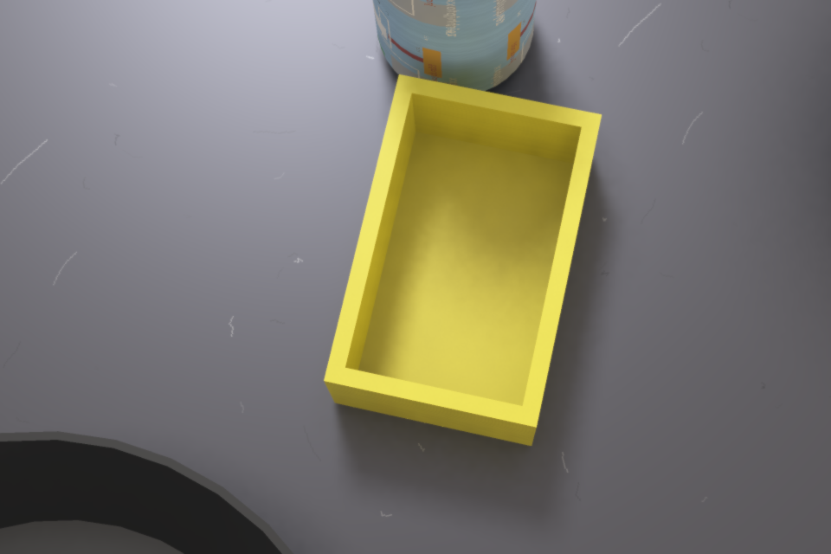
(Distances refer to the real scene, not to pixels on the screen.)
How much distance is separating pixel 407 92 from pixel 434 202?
2.04 inches

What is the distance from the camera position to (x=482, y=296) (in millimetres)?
589

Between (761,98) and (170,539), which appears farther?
(761,98)

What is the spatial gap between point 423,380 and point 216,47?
162 millimetres

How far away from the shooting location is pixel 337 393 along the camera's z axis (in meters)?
0.561

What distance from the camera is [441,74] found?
0.586 metres

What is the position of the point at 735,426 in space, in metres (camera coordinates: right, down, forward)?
(0.120, 0.056, 0.576)

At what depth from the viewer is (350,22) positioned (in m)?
0.623

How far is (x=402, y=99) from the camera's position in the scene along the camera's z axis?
566mm

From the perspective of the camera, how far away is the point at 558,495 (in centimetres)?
57.2

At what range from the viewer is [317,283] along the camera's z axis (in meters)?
0.596

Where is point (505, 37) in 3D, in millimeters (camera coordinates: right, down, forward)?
(34, -89, 567)

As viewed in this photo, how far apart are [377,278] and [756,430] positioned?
0.154m

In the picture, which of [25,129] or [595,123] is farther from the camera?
[25,129]

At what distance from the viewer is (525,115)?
563 mm

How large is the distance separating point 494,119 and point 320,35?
0.092 metres

